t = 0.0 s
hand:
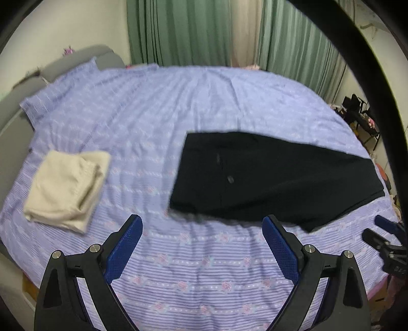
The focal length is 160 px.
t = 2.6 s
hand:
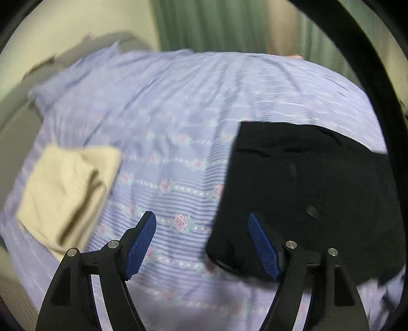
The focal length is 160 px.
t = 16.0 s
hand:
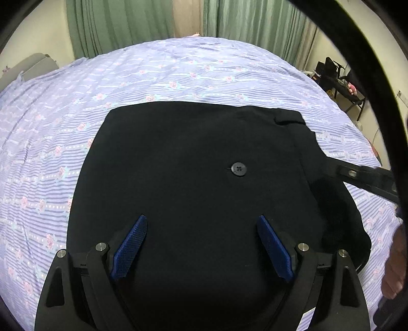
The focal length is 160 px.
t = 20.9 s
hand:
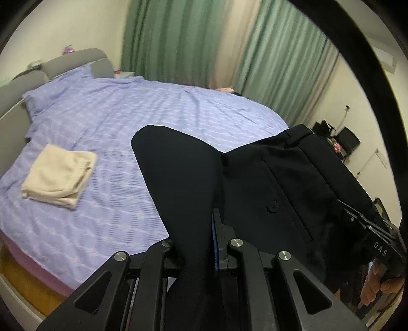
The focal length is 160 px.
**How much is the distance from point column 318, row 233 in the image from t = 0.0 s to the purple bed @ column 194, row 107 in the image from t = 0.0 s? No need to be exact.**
58 cm.

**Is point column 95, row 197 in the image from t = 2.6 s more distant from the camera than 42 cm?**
No.

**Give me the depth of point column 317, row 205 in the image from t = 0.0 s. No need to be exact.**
29 cm.

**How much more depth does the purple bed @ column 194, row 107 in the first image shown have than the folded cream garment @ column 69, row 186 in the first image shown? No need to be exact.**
27 cm.

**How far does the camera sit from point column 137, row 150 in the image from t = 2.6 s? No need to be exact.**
28 cm.

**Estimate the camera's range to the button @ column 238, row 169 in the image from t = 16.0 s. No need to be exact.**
16 cm.

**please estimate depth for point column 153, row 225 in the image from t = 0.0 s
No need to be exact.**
30 cm.

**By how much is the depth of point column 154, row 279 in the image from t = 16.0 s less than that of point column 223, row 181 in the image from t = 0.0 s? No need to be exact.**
25 cm.

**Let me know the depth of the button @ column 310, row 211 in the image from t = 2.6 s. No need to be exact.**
15 cm.

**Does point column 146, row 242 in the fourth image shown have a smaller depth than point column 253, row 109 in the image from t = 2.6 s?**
No.

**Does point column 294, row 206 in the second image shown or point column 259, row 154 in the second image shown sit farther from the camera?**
Point column 259, row 154 in the second image shown.

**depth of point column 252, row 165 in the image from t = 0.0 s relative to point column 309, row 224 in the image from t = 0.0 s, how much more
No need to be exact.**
11 cm.

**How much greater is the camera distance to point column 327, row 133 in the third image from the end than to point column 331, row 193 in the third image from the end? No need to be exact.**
4 cm.

